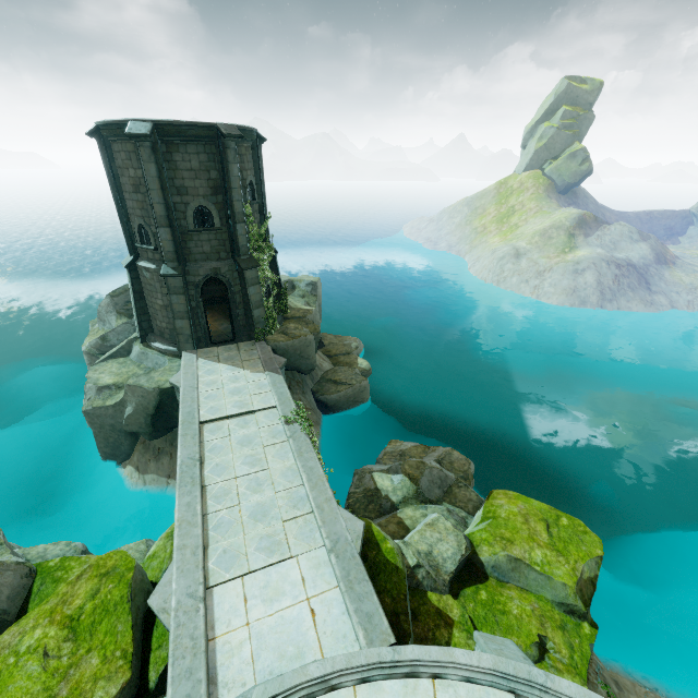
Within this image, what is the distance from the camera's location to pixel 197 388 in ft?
47.8

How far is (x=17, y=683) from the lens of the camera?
257 inches

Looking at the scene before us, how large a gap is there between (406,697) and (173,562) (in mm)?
5672

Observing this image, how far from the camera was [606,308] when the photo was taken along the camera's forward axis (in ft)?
122

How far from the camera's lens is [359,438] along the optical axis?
21.9 metres

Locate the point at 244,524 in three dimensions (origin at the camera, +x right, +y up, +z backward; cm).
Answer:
(-279, -469, -936)

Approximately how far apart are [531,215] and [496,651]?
5725 cm

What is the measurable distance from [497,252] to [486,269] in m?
2.93

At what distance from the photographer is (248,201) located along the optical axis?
16844 mm

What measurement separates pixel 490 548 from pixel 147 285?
1835 centimetres

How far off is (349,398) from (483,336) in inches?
931

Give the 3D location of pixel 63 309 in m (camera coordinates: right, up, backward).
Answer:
(-48.44, 6.76, -59.28)

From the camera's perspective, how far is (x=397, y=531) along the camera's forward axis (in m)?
12.2

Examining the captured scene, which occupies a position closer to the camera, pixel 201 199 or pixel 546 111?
pixel 201 199

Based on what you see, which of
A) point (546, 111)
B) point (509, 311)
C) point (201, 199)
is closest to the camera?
point (201, 199)

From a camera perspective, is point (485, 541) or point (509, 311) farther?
point (509, 311)

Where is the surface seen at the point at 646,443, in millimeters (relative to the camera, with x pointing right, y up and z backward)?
(23897, -7586, -28062)

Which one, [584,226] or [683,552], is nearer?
[683,552]

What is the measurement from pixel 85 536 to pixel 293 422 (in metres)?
11.5

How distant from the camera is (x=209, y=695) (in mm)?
6332

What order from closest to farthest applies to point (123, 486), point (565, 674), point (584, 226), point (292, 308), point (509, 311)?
point (565, 674) < point (123, 486) < point (292, 308) < point (509, 311) < point (584, 226)

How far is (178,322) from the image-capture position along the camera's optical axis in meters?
16.9

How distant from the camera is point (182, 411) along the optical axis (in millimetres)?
13188
